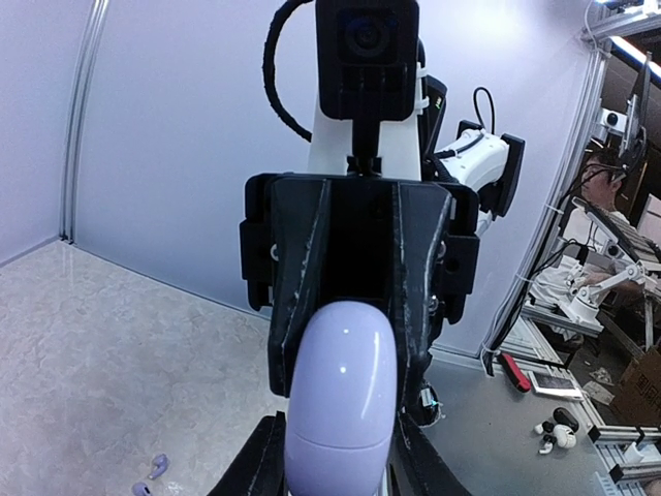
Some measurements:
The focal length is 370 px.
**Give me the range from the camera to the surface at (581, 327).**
Approx. 1.058 meters.

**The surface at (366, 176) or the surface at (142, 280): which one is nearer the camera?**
The surface at (366, 176).

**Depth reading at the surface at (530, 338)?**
Approx. 0.911 meters.

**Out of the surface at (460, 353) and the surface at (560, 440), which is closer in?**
The surface at (560, 440).

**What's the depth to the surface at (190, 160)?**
Approx. 0.671 meters.

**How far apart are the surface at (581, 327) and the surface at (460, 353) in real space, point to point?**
Approx. 0.685 meters.

